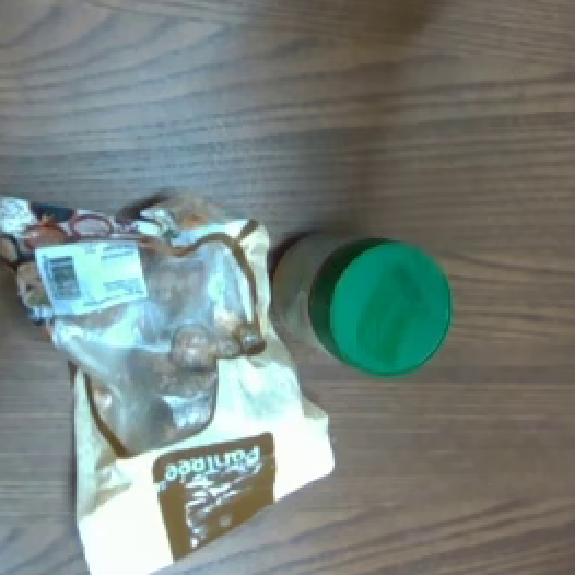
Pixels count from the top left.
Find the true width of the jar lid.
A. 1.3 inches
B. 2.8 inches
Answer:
B. 2.8 inches
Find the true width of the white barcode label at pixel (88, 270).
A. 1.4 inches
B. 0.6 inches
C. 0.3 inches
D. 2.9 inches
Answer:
A. 1.4 inches
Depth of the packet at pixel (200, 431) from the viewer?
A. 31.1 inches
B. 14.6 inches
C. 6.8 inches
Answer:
B. 14.6 inches
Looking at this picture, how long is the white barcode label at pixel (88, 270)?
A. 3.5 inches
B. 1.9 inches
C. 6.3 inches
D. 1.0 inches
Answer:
B. 1.9 inches
